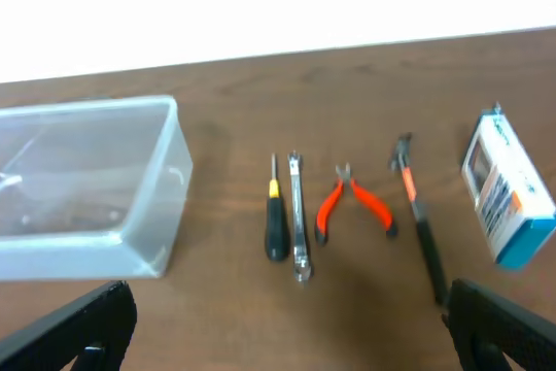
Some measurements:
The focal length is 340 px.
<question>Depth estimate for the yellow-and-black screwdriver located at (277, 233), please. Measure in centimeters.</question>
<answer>Approx. 34.2 cm</answer>
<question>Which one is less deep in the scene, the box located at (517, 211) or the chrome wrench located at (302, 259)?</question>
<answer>The box</answer>
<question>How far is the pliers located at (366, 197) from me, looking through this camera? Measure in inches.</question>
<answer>Approx. 14.4 in</answer>
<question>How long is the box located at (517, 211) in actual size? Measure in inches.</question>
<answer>Approx. 5.1 in</answer>
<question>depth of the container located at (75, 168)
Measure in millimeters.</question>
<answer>Approx. 454 mm</answer>
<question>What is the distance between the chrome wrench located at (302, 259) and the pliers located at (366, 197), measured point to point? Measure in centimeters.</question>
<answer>Approx. 10.1 cm</answer>
